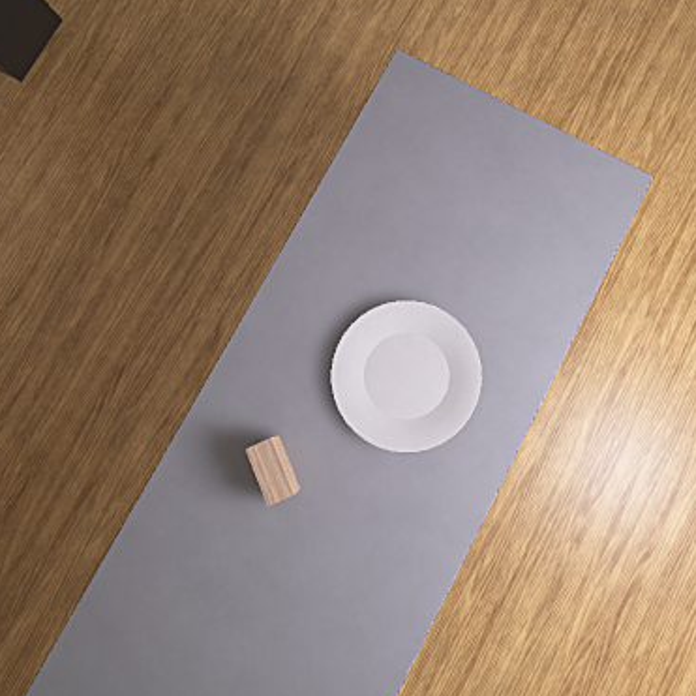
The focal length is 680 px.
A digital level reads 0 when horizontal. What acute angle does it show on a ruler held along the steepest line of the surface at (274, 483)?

1°

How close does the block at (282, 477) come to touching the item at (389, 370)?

11.2 cm

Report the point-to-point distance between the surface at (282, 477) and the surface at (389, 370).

25.0 cm

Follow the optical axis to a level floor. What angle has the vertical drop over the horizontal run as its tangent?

84°

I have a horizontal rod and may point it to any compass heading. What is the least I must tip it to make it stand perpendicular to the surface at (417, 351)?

90°

